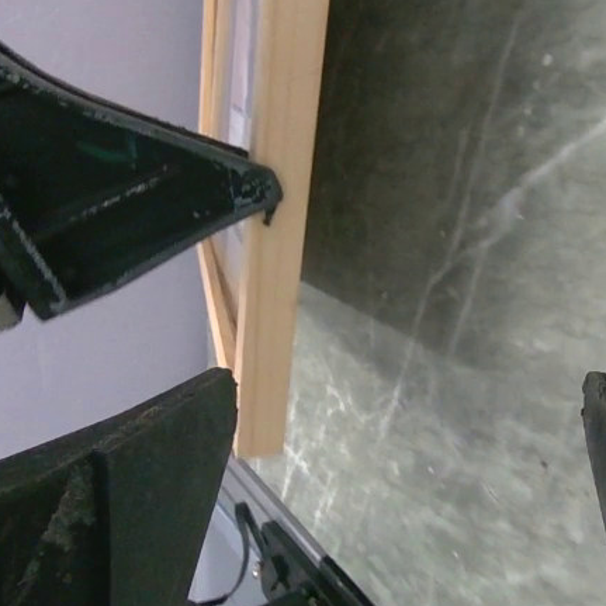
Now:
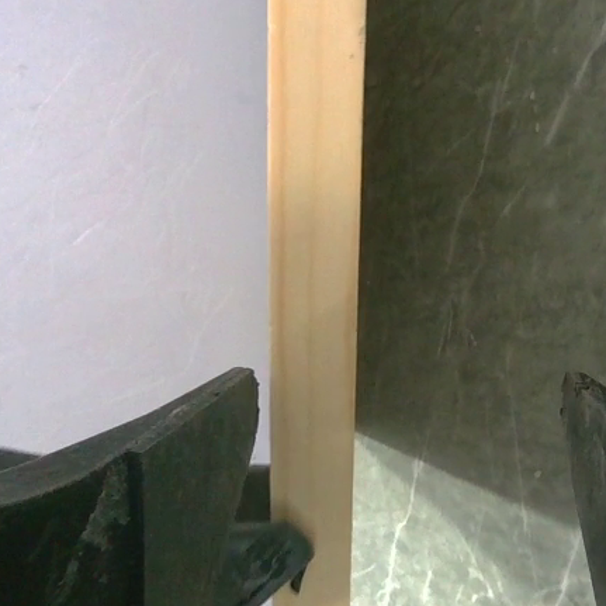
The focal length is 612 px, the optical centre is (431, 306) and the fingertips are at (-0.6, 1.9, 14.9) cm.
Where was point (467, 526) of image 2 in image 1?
[328, 348]
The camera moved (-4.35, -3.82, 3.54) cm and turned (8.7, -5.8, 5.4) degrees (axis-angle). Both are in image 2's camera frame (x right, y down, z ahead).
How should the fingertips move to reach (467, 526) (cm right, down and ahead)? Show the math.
In image 1: (328, 348)
Lens distortion: small
With the camera's turn undone = (328, 348) rotated by (-8.7, 5.8, -5.4) degrees = (398, 449)
Parallax in y = 449 − 526 = -77 px
Pixels from centre = 449 − 306 = 143 px
Depth = (focal length × move down − pixels from centre × move ahead) ÷ parallax = (612 × (-3.82) − 143 × 3.54) ÷ (-77) = (-2337.84 − 506.22) ÷ (-77) = -2844.06 ÷ (-77) = 36.9 cm
Right of the camera = (x − centre x) × depth ÷ focal length = (467 − 431) × 36.9 ÷ 612 = 2.2 cm
Down from the camera = (y − centre y) × depth ÷ focal length = (526 − 306) × 36.9 ÷ 612 = 13.3 cm
From the fingertips = (right, down, depth) − fingertips = (2.2, 13.3, 36.9) − (-0.6, 1.9, 14.9) = (2.8, 11.4, 22.0) cm
If I closed now, would that point be between the fingertips? no
